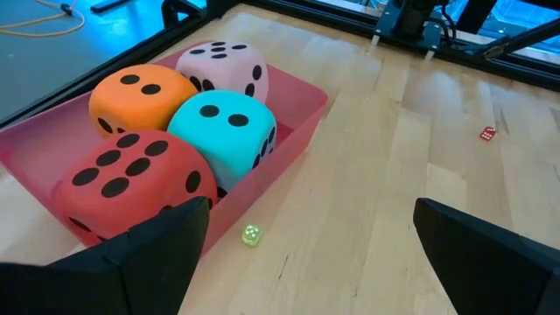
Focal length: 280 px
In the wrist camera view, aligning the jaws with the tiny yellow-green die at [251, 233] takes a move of 4 centimetres left and 10 centimetres down.
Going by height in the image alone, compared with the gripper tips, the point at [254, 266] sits lower.
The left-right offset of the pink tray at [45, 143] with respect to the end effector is 25 centimetres left.
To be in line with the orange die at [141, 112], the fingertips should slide 13 centimetres left.
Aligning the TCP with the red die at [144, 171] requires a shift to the left.
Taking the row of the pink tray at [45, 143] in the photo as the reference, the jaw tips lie below it.
